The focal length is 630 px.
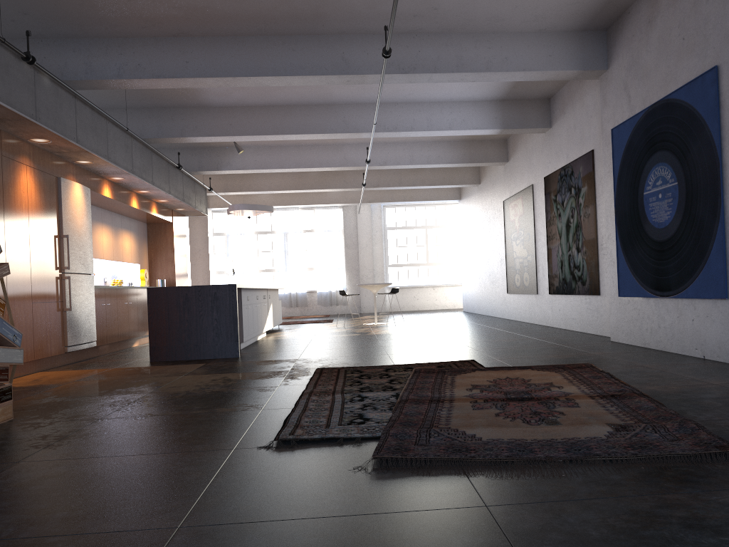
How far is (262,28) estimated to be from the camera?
7.51m

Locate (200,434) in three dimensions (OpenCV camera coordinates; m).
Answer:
(-1.13, 0.87, 3.72)

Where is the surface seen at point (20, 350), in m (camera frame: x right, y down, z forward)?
(-2.75, 0.47, 4.68)

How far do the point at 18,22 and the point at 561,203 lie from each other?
800 centimetres

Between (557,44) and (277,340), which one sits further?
(277,340)

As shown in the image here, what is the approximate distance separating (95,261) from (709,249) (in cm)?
985

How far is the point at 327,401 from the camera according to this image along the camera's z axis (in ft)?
14.8

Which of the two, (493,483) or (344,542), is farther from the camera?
(493,483)

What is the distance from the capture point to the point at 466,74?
795 cm

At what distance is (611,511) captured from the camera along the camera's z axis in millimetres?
2200

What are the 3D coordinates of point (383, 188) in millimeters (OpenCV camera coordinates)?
(-213, -2612, 16654)

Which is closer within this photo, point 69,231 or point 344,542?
point 344,542

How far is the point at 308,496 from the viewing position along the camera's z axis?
2.50 m

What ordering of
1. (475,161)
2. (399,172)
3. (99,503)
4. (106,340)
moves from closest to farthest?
(99,503) < (106,340) < (475,161) < (399,172)

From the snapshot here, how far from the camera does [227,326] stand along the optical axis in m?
8.21

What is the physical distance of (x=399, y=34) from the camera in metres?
7.83

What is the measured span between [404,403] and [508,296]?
34.1 ft

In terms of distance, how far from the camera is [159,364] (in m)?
7.80

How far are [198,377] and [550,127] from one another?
749cm

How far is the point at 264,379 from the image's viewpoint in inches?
236

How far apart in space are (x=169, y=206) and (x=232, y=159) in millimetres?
1625

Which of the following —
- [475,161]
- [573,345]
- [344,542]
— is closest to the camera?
[344,542]

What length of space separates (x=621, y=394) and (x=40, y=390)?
5.10 meters
